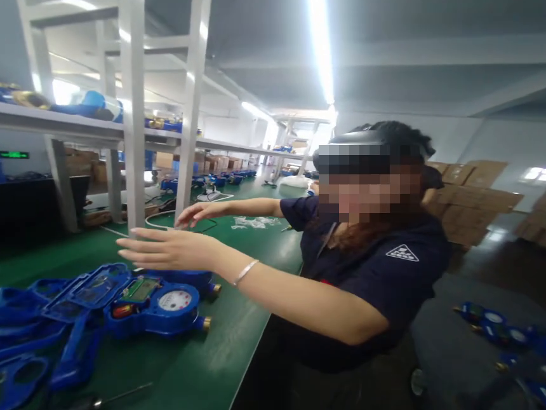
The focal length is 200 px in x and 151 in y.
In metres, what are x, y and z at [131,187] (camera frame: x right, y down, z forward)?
(-0.364, -0.059, 0.477)

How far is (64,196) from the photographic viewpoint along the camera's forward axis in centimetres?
60.2

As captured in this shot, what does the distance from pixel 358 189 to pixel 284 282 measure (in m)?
0.309

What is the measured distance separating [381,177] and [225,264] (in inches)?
14.83

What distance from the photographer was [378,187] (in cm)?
44.2

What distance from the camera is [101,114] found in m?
0.431

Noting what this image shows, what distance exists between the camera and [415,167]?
16.47 inches

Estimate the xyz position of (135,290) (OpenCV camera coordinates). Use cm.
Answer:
(-24.8, 20.5, 34.2)

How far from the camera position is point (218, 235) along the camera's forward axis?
819mm

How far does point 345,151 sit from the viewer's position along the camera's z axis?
0.467 m

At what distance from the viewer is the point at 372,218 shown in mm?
450

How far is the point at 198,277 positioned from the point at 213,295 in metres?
0.072

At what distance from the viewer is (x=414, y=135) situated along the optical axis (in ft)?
1.386

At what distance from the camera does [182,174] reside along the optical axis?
59.5cm

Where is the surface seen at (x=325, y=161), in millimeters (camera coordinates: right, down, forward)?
(122, -136, 491)
